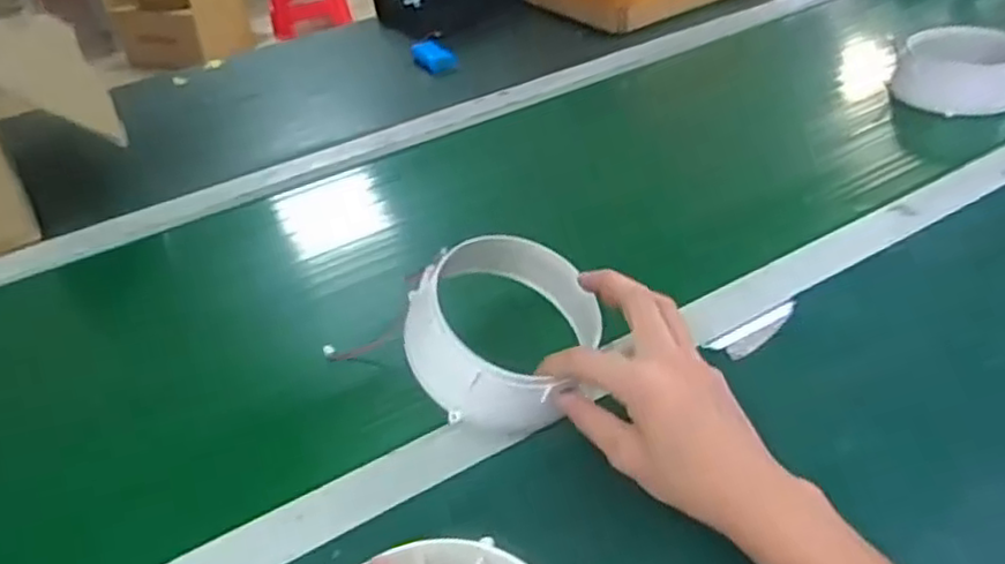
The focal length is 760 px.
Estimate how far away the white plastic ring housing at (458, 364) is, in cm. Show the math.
Edge pixels: (402, 332), (602, 332)
Actual span ≈ 13.2 cm
Span in pixels = 602 - 402 = 200 px
Depth = focal length * actual span / span in pixels = 760 * 13.2 / 200 = 50.2 cm
